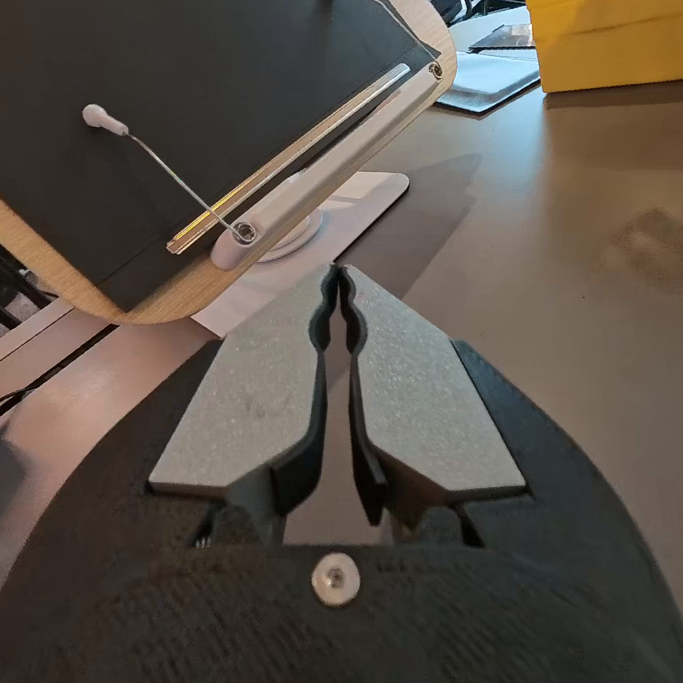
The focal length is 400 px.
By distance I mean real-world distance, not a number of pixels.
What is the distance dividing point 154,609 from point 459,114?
1.619ft

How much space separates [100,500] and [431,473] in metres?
0.053

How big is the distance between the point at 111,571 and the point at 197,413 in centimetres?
2.8

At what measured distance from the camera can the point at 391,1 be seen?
10.73 inches

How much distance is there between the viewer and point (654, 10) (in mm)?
271

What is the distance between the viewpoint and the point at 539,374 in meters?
0.189

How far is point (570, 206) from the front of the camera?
25.6 cm

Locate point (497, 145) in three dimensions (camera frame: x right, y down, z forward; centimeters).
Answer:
(14.2, -17.9, 34.2)

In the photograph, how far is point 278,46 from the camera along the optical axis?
0.743 feet

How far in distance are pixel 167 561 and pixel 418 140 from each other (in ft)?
1.480

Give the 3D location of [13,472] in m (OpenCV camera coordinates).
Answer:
(-0.231, 0.090, 0.289)

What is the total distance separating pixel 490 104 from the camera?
0.394 metres

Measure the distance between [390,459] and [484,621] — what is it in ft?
0.085

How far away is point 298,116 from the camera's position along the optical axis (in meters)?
0.227

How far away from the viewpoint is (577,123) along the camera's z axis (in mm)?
318

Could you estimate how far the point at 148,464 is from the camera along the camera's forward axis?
0.070 meters

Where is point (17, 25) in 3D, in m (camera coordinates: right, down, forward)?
(-0.151, -0.149, 0.170)

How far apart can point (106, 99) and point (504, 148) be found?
0.307m
